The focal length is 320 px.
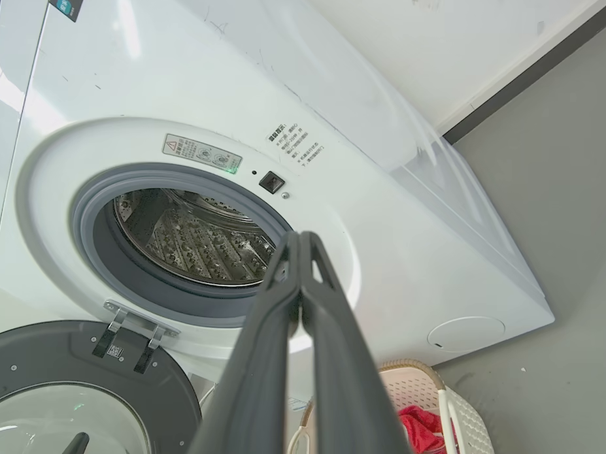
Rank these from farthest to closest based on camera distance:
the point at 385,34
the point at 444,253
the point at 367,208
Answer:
1. the point at 385,34
2. the point at 444,253
3. the point at 367,208

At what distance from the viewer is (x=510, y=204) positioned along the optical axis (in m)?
0.679

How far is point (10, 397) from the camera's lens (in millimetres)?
444

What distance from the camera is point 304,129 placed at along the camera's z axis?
0.296m

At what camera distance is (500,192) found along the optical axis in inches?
28.17

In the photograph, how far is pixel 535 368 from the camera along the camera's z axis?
0.486m

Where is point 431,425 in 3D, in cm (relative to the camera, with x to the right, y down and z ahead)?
(20.9, 32.5, 52.3)

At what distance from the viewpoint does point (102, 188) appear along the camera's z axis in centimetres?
38.7

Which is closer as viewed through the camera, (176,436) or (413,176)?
(413,176)

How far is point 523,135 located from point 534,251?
0.316 m

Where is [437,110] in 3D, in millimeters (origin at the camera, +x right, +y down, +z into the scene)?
(365, -319, 875)

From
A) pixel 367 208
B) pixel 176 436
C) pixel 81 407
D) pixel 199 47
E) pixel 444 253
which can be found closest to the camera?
pixel 199 47

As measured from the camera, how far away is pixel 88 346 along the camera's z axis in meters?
0.523

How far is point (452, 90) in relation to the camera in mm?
834

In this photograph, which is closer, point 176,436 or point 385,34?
point 176,436

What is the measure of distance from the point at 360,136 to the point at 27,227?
0.472 m

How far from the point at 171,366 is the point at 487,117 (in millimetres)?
975

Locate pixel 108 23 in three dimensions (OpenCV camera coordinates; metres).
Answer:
(-0.156, -0.164, 0.247)

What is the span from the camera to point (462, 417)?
1.392 ft

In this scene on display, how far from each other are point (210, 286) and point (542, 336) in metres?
0.586

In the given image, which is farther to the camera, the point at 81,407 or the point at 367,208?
the point at 81,407

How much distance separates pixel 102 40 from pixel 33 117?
131mm

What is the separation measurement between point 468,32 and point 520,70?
0.165 metres
